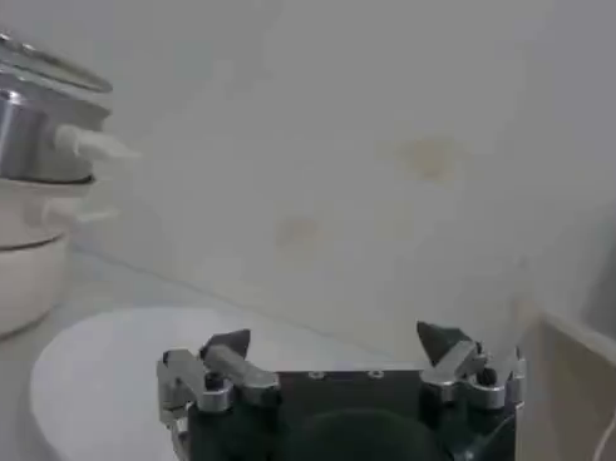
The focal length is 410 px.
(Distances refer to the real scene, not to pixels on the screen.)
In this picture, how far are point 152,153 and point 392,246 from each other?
395 mm

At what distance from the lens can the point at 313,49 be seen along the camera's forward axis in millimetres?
608

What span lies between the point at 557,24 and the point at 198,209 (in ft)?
2.00

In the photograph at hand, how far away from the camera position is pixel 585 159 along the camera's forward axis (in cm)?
62.6

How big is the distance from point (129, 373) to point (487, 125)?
1.902ft

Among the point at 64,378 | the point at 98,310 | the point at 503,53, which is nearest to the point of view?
the point at 64,378

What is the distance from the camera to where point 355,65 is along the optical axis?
0.61 meters

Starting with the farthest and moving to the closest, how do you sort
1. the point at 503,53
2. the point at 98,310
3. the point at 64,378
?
the point at 503,53 > the point at 98,310 > the point at 64,378

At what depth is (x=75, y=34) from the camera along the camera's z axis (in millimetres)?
608

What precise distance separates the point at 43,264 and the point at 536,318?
68.6cm

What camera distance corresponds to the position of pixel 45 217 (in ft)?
1.10

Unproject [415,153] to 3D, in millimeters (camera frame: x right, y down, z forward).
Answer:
(165, -118, 625)

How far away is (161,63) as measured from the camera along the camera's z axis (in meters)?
0.61

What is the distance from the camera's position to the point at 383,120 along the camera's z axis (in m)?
0.62

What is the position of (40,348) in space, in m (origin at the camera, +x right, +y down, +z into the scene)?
(-0.242, 0.107, 0.371)

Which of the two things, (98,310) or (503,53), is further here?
(503,53)

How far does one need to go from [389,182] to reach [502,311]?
281 millimetres

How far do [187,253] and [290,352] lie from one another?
23.6 centimetres

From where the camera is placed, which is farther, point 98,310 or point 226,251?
point 226,251

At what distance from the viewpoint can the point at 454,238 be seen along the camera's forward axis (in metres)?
0.64

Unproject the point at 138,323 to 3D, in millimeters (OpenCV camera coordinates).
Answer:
(-178, 98, 432)

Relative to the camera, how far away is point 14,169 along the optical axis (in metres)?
0.31
